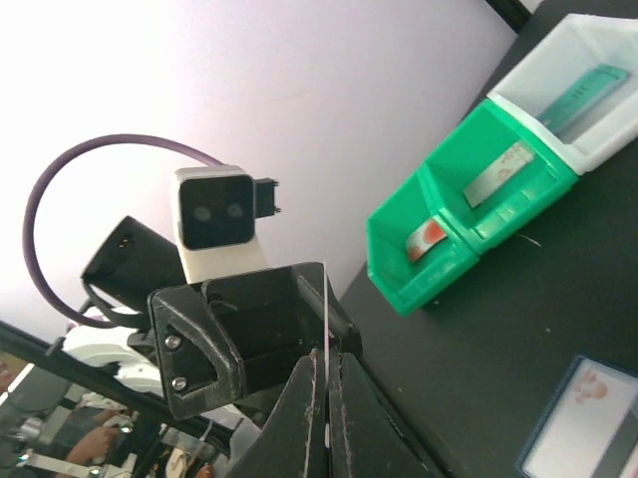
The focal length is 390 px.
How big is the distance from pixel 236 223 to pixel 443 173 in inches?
16.06

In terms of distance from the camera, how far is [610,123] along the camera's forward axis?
0.351 metres

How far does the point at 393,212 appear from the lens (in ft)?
1.953

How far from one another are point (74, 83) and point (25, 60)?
0.071 m

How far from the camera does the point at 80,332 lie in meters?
0.469

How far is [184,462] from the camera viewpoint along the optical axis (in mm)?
853

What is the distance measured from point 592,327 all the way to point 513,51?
0.586 m

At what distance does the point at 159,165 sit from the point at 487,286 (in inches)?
21.86

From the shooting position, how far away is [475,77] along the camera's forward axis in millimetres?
798

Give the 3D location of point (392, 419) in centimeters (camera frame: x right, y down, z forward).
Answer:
(8.7, 20.1, 43.4)

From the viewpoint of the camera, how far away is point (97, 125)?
64.6cm

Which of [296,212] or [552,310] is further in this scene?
[296,212]

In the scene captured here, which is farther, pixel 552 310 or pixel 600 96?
pixel 600 96

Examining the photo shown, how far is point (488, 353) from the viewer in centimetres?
37.4

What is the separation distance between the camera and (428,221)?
0.588m

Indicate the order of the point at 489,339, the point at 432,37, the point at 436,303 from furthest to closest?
the point at 432,37 > the point at 436,303 > the point at 489,339

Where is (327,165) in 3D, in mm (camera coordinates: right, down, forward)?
(24, -143, 751)

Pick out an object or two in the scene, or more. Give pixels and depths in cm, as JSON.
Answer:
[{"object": "holder", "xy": [582, 418], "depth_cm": 26.5}]
